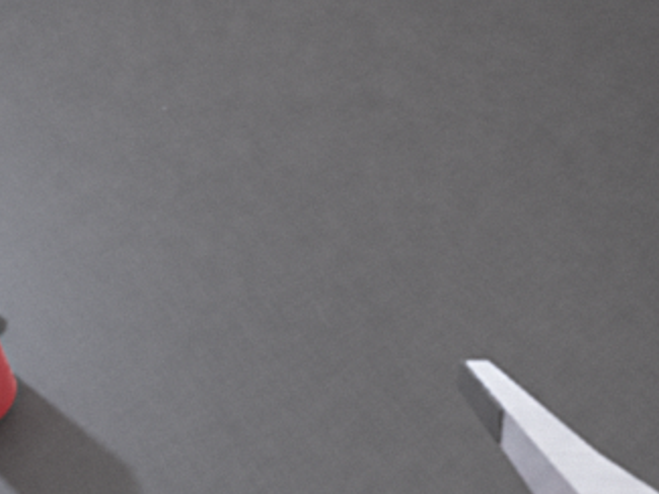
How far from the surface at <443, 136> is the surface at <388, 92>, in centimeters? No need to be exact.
4

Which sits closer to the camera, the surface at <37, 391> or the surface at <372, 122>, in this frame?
surface at <37, 391>

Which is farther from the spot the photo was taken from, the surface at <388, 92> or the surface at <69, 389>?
surface at <388, 92>

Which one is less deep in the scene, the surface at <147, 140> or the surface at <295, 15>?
surface at <147, 140>

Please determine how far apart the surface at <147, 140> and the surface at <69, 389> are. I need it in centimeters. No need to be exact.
14

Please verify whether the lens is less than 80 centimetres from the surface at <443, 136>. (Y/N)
Y

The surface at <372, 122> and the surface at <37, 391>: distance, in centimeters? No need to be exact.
21

